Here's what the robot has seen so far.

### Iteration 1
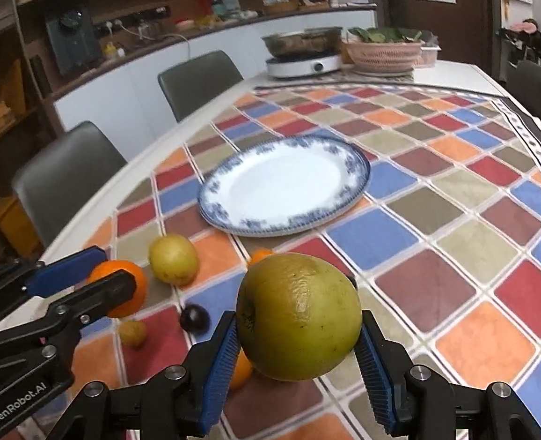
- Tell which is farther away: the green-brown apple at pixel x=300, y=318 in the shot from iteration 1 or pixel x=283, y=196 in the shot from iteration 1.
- Pixel x=283, y=196 in the shot from iteration 1
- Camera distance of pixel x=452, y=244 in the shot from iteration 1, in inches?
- 9.1 inches

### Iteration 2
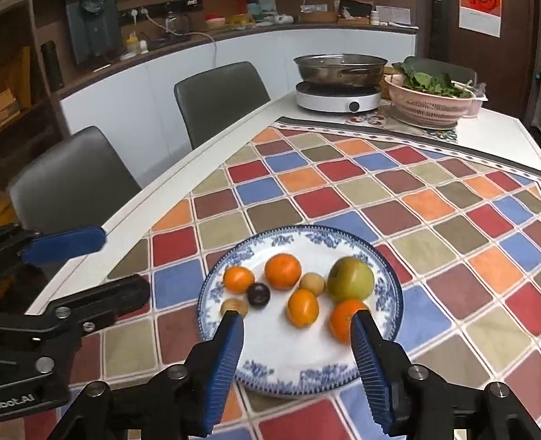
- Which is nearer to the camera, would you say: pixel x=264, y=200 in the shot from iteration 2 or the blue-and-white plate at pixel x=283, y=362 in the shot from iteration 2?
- The blue-and-white plate at pixel x=283, y=362 in the shot from iteration 2
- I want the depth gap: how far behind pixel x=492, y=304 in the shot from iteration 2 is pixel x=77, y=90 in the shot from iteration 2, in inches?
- 19.2 inches

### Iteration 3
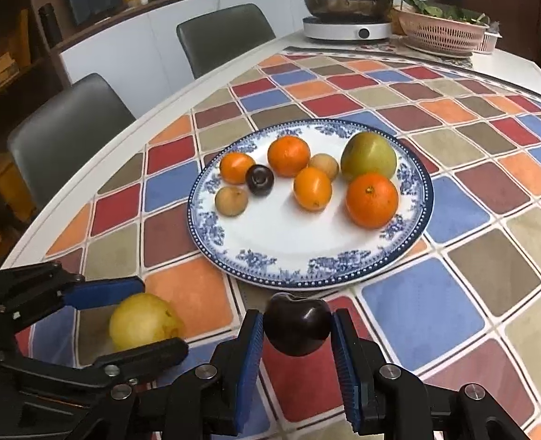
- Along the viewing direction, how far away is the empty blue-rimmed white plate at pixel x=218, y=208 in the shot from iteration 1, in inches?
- 13.3 inches
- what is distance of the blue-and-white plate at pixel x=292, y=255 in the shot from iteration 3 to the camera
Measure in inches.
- 8.1 inches
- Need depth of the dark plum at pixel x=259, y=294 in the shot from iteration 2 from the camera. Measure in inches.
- 11.3 inches
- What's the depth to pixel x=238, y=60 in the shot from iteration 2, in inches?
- 55.1 inches
